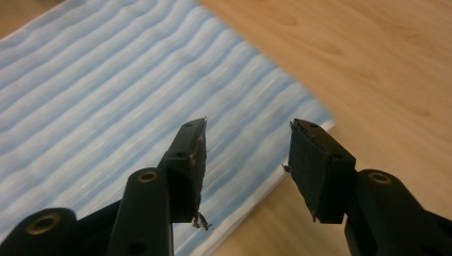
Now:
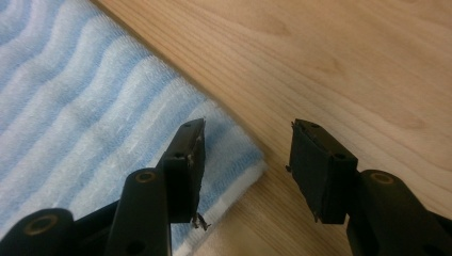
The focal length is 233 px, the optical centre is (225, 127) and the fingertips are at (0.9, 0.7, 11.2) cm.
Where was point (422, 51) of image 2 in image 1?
[425, 72]
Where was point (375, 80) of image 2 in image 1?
[398, 85]
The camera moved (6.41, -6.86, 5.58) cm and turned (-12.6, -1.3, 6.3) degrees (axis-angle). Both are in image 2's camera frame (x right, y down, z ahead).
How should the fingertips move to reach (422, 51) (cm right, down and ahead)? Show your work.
Match in image 1: (425, 72)
Lens distortion: small
With the camera's turn undone = (425, 72) rotated by (12.6, 1.3, -6.3) degrees = (443, -13)
Parallax in y = -13 - 51 = -64 px
Pixels from centre = -13 - 127 = -140 px
Depth = (focal length * move down - pixels from centre * move ahead) / parallax = (233 * (-6.86) - (-140) * 5.58) / (-64) = (-1598.38 - (-781.2)) / (-64) = -817.18 / (-64) = 12.8 cm
Right of the camera ~ 11.0 cm
Down from the camera ~ -4.2 cm
Offset = (right, down, depth) - fingertips = (11.0, -4.2, 12.8) - (0.9, 0.7, 11.2) = (10.1, -4.9, 1.6) cm
Between the fingers? no
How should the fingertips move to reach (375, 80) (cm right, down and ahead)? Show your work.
Match in image 1: (398, 85)
Lens distortion: small
With the camera's turn undone = (398, 85) rotated by (12.6, 1.3, -6.3) degrees = (411, 6)
Parallax in y = 6 - 80 = -74 px
Pixels from centre = 6 - 127 = -121 px
Depth = (focal length * move down - pixels from centre * move ahead) / parallax = (233 * (-6.86) - (-121) * 5.58) / (-74) = (-1598.38 - (-675.18)) / (-74) = -923.2 / (-74) = 12.5 cm
Right of the camera ~ 8.2 cm
Down from the camera ~ -2.6 cm
Offset = (right, down, depth) - fingertips = (8.2, -2.6, 12.5) - (0.9, 0.7, 11.2) = (7.3, -3.3, 1.3) cm
Between the fingers? no
